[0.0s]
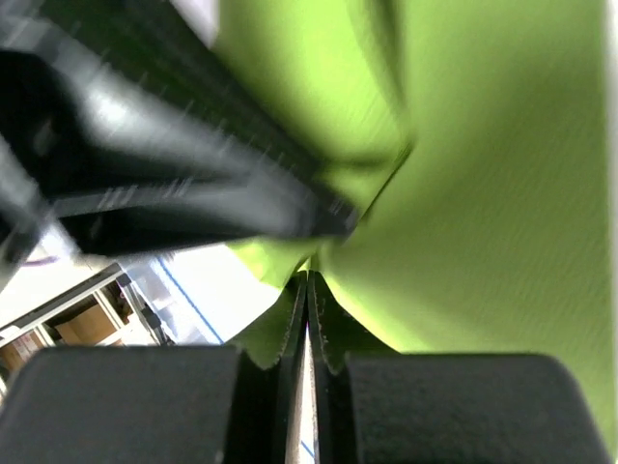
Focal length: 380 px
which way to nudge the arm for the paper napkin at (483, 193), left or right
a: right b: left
a
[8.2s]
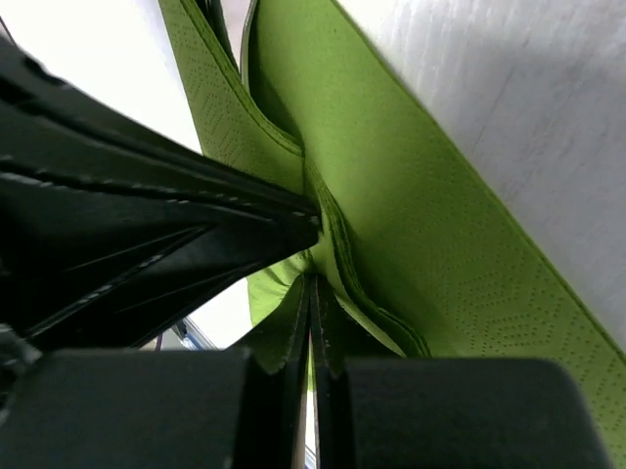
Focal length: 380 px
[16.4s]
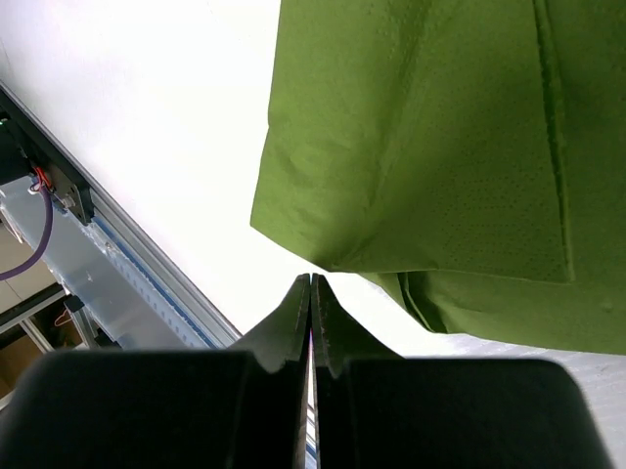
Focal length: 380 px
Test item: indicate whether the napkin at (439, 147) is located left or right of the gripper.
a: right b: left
a
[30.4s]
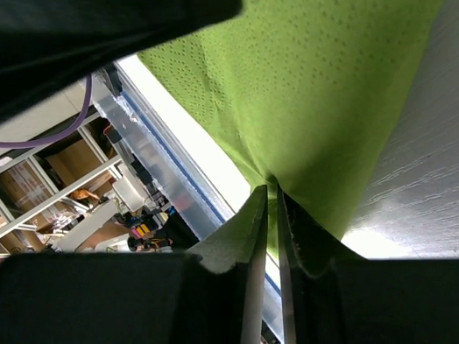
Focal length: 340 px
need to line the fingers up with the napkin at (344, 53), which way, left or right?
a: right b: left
a
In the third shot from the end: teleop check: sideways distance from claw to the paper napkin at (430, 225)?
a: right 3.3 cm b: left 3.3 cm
a
